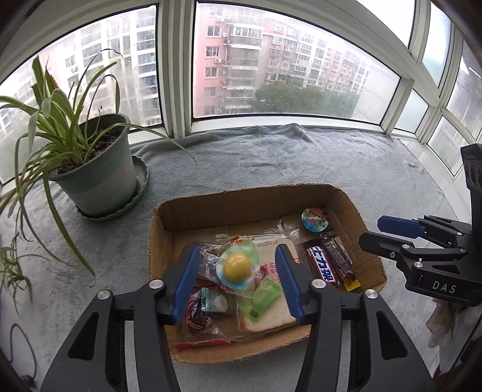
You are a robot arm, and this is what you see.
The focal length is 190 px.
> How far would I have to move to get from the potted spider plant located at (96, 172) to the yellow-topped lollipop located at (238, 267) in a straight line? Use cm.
about 19.8 cm
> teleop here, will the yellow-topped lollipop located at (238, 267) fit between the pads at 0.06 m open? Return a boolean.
true
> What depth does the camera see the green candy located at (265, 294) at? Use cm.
about 16.8 cm
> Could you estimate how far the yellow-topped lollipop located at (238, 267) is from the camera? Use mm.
about 163 mm
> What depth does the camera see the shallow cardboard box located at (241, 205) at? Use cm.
about 23.6 cm
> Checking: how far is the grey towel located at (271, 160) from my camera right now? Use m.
about 0.369 m
